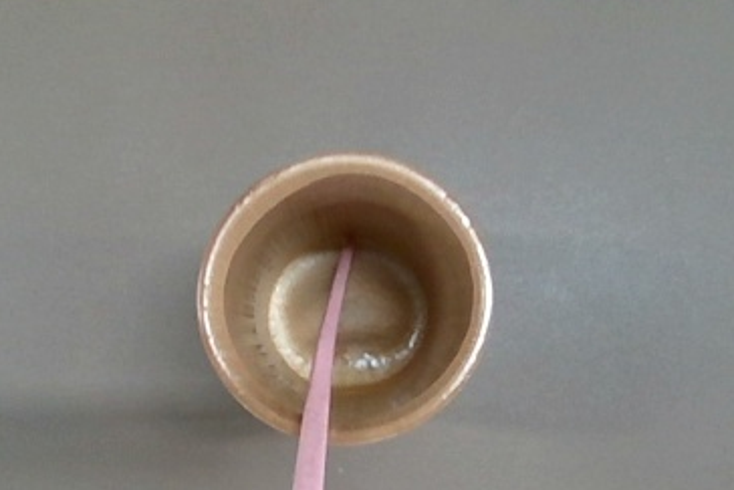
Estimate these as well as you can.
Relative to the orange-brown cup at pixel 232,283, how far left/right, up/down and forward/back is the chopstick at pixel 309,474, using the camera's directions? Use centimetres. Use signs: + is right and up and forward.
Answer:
+2.6, -4.7, -5.6
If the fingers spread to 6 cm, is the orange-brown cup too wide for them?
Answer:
Yes
